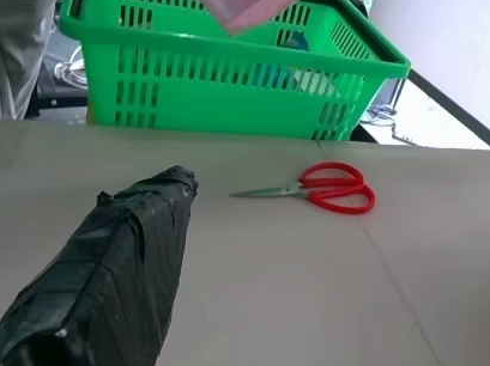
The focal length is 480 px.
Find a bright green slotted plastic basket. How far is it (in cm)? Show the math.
Pixel: (222, 66)
Edge pixels: (61, 30), (388, 79)
Size in the image = √((388 − 61)² + (79 − 30)²) = 331 px
Actual size ≈ 36.8 cm
Depth = focal length × actual size ÷ size in the image = 480 × 36.8 ÷ 331 = 53.4 cm
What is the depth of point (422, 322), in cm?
39.6
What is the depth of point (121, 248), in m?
0.067
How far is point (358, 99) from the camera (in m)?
0.603
